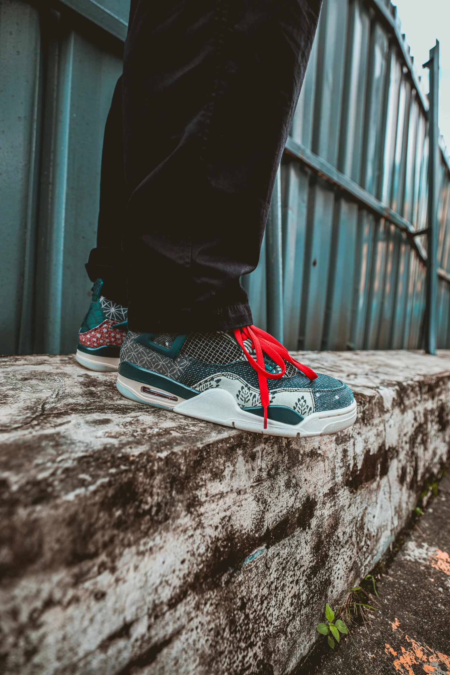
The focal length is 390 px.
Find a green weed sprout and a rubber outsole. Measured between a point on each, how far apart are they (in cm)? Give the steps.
Green weed sprout: pixel (332, 627), depth ≈ 51.1 cm
Rubber outsole: pixel (235, 415), depth ≈ 42.2 cm
Gap in the image plane ≈ 32.0 cm
Depth gap = 51.1 - 42.2 = 8.9 cm
Distance = √(gap in the image plane² + depth gap²) = √(32.0² + 8.9²) = 33.2 cm
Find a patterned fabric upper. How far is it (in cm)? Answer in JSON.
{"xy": [235, 373], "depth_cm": 45.3}
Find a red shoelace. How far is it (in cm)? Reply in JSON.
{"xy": [273, 354], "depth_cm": 47.4}
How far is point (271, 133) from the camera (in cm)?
43.6
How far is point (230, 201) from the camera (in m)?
0.426
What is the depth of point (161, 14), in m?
0.413
